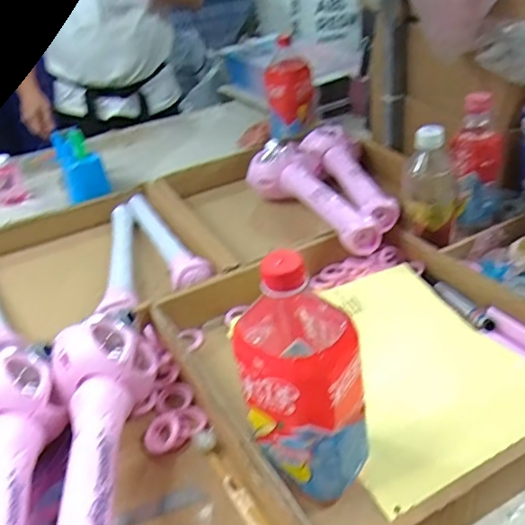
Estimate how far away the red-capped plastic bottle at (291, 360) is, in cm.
43.8
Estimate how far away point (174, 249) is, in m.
0.792
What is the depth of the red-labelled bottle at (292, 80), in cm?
108.3
